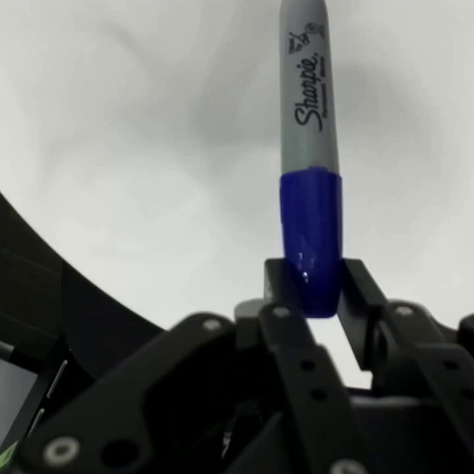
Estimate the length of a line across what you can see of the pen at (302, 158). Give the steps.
Physical span ≈ 2.0 cm
Edges: (280, 159), (338, 158)
Apparent span = √((338 - 280)² + (159 - 158)²) = 58 px
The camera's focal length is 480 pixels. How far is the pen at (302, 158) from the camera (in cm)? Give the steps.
Depth = focal length · physical span / apparent span = 480 · 2.0 / 58 = 16.6 cm
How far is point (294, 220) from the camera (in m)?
0.167
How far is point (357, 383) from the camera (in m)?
0.404
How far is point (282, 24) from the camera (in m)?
0.196
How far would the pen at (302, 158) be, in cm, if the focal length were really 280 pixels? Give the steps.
Depth = focal length · physical span / apparent span = 280 · 2.0 / 58 = 9.7 cm
